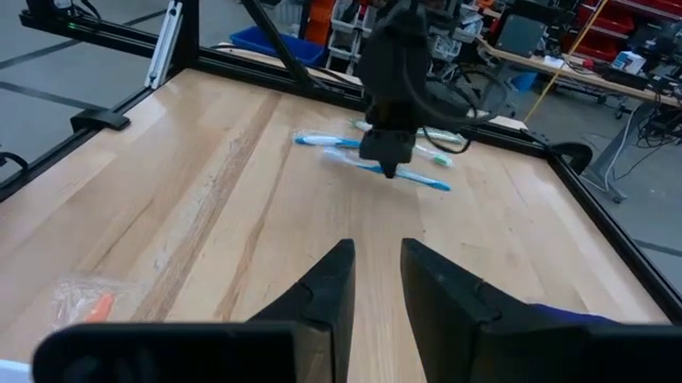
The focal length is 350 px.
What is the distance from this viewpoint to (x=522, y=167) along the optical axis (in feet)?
2.080

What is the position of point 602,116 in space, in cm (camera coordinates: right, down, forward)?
(312.1, -91.8, 407.0)

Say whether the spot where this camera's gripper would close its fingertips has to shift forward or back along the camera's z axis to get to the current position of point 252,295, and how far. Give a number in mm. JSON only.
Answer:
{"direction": "forward", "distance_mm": 190}

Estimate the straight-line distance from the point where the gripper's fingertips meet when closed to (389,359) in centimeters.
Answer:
21.4

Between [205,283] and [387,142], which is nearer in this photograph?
[205,283]

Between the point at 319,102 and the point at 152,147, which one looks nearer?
the point at 152,147

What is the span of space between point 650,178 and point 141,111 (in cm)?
404.6

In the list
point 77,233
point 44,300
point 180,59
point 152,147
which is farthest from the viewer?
point 180,59

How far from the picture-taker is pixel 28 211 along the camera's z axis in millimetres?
310

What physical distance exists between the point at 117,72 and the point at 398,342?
108.32 inches

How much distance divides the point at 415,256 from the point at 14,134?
2.226 meters

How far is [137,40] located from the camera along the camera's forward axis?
62.7cm

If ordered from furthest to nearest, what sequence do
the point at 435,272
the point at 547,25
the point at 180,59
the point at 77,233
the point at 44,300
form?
the point at 547,25
the point at 180,59
the point at 77,233
the point at 44,300
the point at 435,272

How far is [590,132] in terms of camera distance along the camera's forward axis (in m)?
3.473

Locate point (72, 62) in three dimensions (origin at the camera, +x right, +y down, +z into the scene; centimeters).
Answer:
(-182.3, -88.5, 229.3)

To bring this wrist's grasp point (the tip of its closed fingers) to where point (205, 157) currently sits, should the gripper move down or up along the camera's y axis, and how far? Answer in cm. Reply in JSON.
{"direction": "up", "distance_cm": 6.3}

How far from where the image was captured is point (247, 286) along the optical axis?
305mm

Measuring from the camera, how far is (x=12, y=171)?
338 mm

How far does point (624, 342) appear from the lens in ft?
0.111

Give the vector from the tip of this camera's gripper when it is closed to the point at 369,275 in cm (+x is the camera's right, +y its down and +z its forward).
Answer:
(1.7, 6.5, 24.0)

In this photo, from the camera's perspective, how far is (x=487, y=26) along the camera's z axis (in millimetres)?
2100

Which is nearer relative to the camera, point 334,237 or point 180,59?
point 334,237

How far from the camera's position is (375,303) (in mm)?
324

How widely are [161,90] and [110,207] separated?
10.79 inches

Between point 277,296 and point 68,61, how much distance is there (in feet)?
9.344

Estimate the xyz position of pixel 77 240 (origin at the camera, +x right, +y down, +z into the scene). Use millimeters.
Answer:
(-234, 43, 300)

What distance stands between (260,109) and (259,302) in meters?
0.365
